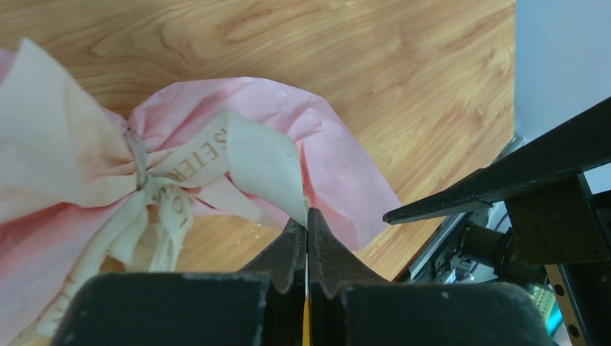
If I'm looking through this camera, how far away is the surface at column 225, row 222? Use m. Approx. 0.257 metres
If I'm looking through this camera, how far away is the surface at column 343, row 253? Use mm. Approx. 90 millimetres
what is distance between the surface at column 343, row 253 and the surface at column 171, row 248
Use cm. Approx. 11.6 centimetres
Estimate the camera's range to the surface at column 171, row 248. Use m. Approx. 0.170 metres
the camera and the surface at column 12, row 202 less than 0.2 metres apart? Yes
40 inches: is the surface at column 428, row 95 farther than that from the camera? No
